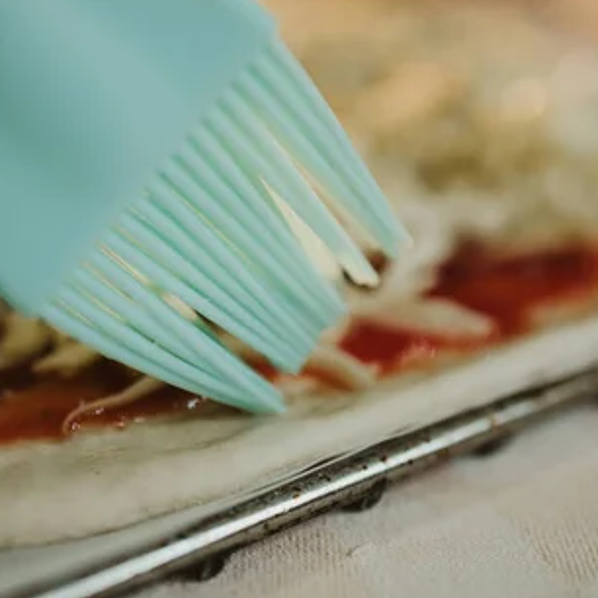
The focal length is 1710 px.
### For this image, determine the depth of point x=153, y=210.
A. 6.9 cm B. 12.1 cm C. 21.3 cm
C

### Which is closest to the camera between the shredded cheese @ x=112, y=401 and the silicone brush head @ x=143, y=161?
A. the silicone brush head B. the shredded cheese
A

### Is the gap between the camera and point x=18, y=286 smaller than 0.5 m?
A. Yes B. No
A

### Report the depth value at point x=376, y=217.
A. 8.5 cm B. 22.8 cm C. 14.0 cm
B

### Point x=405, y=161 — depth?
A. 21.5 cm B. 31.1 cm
B

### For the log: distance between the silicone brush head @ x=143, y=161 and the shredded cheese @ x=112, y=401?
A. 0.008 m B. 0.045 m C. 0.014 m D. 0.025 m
B

